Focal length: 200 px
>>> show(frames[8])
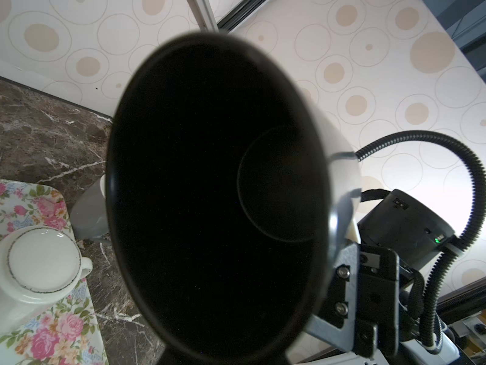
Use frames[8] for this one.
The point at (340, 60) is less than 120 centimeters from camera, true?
Yep
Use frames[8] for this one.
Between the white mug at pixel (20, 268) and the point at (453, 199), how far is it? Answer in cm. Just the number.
92.2
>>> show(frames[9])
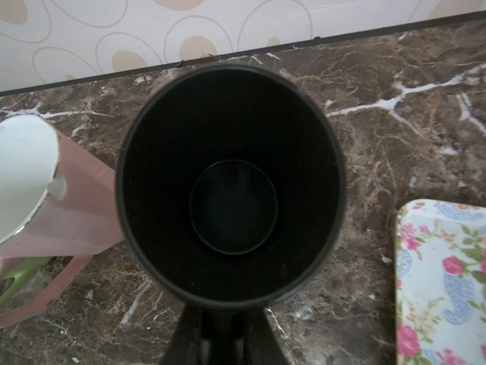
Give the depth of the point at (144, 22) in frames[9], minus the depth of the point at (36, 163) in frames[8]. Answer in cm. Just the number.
-6.4
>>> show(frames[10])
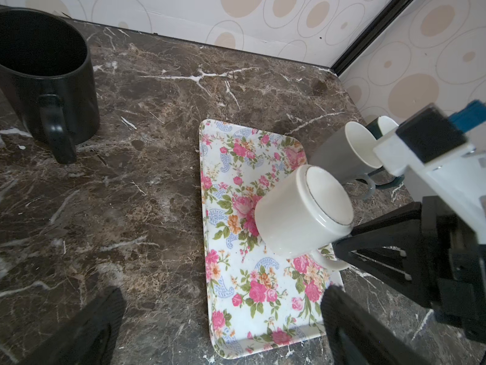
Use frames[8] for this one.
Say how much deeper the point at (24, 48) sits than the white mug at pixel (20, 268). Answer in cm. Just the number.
19.5
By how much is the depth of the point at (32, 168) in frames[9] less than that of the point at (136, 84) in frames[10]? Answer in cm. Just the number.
16.7
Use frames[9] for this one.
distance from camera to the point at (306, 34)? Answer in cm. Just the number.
29.7
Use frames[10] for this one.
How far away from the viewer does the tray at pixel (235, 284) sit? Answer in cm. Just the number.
25.6
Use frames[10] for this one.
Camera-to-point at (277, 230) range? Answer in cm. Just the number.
24.3
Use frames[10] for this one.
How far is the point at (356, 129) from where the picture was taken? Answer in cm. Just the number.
35.2
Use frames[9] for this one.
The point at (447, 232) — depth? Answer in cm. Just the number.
18.7
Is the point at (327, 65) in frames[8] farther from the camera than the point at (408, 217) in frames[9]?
Yep
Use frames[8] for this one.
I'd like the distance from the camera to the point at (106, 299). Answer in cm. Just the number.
31.7
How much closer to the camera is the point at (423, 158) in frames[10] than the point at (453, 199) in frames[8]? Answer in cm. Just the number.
47.3
